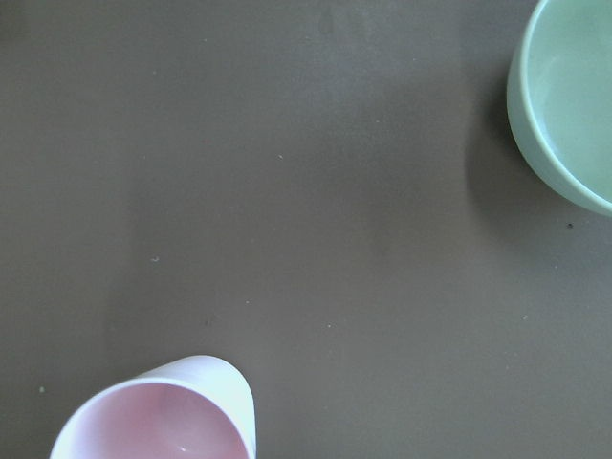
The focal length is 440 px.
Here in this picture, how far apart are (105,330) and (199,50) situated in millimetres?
168

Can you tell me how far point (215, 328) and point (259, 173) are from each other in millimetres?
91

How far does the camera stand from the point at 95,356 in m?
0.245

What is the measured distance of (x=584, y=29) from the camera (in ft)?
0.821

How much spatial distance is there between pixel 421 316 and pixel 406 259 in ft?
0.106

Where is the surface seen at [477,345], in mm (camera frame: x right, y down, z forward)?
(95, 66, 247)

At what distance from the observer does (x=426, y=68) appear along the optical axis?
256mm

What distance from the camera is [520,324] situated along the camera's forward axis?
9.76 inches

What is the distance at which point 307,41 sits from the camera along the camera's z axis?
0.842ft

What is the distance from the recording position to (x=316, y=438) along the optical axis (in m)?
0.243

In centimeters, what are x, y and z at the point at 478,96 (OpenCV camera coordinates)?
(9.9, -7.6, 25.6)

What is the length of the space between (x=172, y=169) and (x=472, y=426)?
0.724 feet

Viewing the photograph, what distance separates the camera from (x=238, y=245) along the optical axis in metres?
0.250

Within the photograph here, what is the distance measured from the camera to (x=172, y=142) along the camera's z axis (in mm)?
253

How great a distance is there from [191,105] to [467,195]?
0.544 ft

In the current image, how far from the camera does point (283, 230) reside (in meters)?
0.250

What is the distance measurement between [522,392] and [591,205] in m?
0.110

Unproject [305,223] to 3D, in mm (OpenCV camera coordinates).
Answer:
(-1, -3, 251)
